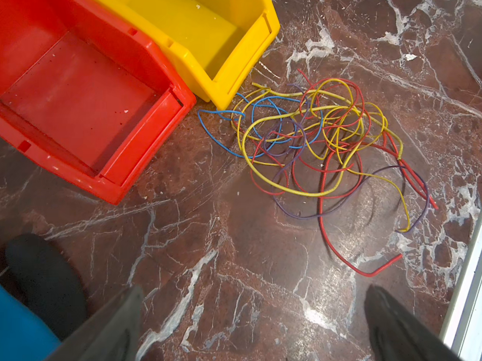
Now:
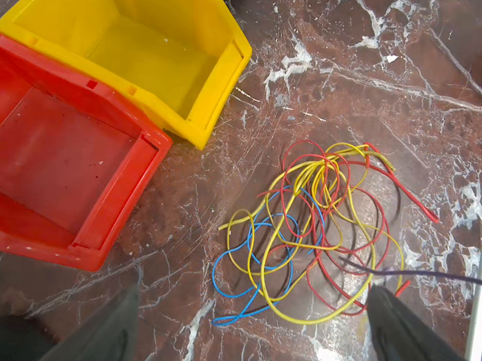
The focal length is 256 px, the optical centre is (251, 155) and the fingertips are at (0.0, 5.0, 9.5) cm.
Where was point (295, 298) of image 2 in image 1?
[291, 261]
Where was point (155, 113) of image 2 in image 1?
[186, 69]
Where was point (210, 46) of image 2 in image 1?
[240, 18]
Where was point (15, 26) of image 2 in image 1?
out of view
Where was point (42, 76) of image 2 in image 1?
[85, 18]
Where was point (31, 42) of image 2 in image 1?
out of view
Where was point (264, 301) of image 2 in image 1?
[262, 259]
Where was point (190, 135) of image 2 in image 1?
[214, 96]
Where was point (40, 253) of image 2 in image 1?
[72, 177]
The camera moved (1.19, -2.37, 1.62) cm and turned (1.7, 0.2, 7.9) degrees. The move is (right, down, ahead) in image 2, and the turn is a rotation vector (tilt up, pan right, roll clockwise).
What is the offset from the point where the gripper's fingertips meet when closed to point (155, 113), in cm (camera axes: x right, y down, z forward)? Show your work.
Match in image 1: (186, 69)
Lens distortion: small, but non-square pixels can throw off triangulation
Estimated depth ≈ 20.4 cm
Right of the camera ≈ -7.7 cm
Down from the camera ≈ -3.1 cm
Offset = (right, down, depth) - fingertips = (-7.7, -3.1, 20.4) - (0.0, 5.0, 9.5) = (-7.7, -8.1, 10.9) cm
Between the fingers? no
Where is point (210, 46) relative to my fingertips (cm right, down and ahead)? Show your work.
Match in image 1: (240, 18)
Lens distortion: small, but non-square pixels can throw off triangulation
Estimated depth ≈ 29.0 cm
Right of the camera ≈ -4.7 cm
Down from the camera ≈ -11.6 cm
Offset = (right, down, depth) - fingertips = (-4.7, -11.6, 29.0) - (0.0, 5.0, 9.5) = (-4.7, -16.6, 19.5) cm
Between the fingers? no
